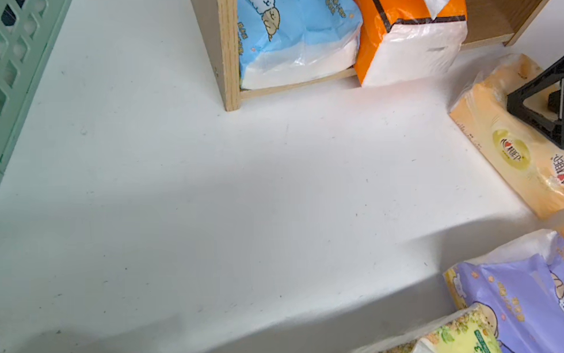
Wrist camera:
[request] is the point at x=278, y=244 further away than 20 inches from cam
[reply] Nope.
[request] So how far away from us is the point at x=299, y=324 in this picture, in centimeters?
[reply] 27.6 centimeters.
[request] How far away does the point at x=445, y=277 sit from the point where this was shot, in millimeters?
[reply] Its depth is about 284 millimeters.
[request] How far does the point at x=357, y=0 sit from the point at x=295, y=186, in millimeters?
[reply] 146 millimeters
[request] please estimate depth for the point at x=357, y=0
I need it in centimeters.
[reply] It's roughly 29.4 centimeters from the lens.
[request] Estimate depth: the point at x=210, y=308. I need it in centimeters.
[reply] The depth is 27.8 centimeters.
